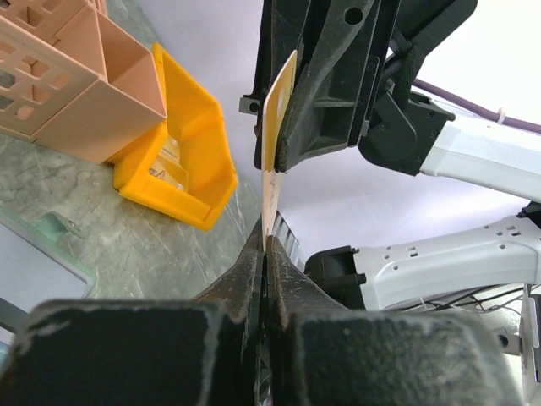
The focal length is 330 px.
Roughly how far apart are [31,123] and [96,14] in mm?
102

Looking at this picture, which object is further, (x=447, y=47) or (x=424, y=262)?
(x=447, y=47)

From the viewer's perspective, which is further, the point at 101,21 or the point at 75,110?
the point at 101,21

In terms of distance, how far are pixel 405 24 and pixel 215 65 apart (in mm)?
455

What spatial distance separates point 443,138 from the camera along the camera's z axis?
26.9 cm

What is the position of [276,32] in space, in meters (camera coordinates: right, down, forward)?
(0.003, -0.077, 0.148)

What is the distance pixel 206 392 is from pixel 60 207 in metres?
0.284

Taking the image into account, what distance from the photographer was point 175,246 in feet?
1.198

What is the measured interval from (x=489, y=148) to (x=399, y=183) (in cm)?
37.2

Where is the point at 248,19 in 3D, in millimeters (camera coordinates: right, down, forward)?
(-38, -325, 577)

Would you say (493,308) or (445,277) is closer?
(445,277)

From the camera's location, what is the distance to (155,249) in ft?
1.105

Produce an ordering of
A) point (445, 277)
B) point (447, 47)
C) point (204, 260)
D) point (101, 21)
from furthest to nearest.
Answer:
point (447, 47)
point (204, 260)
point (445, 277)
point (101, 21)

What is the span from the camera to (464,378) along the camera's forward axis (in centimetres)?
3.0

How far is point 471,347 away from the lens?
0.032 m

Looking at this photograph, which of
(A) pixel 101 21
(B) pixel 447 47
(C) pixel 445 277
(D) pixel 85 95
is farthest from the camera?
(B) pixel 447 47

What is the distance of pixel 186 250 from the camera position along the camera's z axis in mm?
380

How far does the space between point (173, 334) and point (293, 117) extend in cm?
10.4

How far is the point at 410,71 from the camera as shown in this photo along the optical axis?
0.806ft

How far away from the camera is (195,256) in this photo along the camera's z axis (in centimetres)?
39.0

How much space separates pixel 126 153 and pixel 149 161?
0.042 metres

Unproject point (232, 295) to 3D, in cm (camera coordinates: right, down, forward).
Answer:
(-0.9, 2.2, 8.0)

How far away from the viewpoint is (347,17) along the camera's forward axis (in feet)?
0.491
